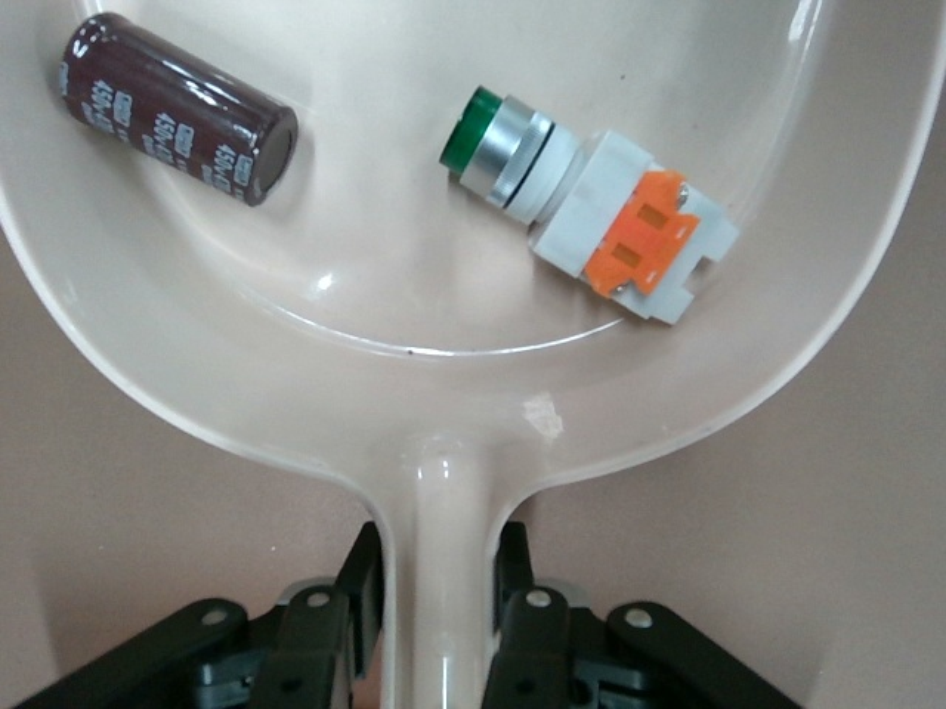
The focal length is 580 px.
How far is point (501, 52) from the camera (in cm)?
16.0
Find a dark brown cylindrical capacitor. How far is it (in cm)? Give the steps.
Location: (129, 84)
Edge pixels: (152, 156), (200, 59)
Span in the image = √((200 − 152)² + (156 − 59)²) = 108 px
Real span ≈ 2.9 cm
Depth = focal length × real span ÷ span in the image = 580 × 2.9 ÷ 108 = 15.6 cm
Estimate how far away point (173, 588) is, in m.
0.234
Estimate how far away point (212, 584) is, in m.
0.233
